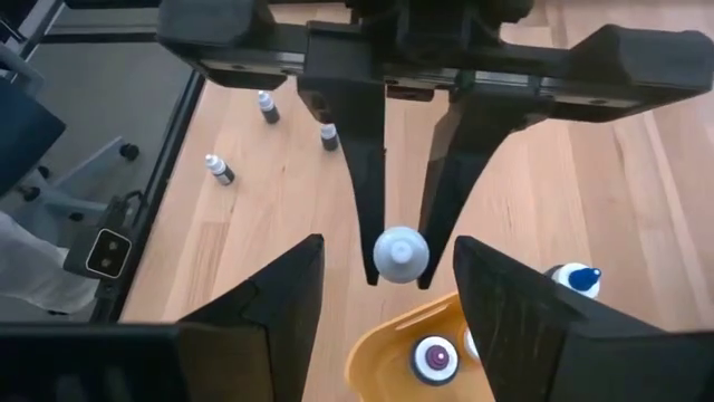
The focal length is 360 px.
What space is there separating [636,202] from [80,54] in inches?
97.95

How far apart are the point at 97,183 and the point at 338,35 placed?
1752mm

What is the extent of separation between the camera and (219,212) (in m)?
0.417

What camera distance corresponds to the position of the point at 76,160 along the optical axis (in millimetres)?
1590

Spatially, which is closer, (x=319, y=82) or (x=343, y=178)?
(x=319, y=82)

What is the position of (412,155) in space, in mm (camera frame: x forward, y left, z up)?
(422, -65, 51)

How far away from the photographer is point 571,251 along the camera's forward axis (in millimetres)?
355

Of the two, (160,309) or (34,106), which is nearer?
(160,309)

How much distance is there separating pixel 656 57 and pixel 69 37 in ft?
8.805

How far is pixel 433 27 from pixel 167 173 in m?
0.423

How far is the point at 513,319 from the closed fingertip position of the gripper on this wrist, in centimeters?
4.1

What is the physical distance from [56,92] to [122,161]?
691 mm

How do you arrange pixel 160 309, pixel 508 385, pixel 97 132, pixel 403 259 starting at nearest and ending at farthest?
1. pixel 508 385
2. pixel 403 259
3. pixel 160 309
4. pixel 97 132

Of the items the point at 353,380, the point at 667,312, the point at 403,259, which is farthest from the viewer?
the point at 667,312

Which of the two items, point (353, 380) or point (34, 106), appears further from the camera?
point (34, 106)

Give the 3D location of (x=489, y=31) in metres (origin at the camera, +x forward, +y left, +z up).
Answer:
(0.127, -0.047, 0.059)

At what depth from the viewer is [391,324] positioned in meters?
0.272

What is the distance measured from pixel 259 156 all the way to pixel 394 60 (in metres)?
0.339

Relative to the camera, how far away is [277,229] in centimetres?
40.0

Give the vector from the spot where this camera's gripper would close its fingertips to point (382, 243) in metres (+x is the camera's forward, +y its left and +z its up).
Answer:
(0.010, 0.002, 0.004)

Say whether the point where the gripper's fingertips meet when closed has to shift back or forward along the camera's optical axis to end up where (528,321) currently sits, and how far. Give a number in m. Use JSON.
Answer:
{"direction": "back", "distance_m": 0.039}

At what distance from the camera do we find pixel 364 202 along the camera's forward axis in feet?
0.444

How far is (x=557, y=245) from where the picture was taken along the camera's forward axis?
359 mm

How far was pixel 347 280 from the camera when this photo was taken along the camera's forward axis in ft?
1.203

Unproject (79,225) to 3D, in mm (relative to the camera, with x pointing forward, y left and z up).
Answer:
(1356, 1036, -95)

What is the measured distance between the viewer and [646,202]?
0.368 m

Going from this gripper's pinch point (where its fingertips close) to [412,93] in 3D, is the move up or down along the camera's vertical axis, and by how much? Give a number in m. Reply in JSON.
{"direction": "up", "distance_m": 0.062}
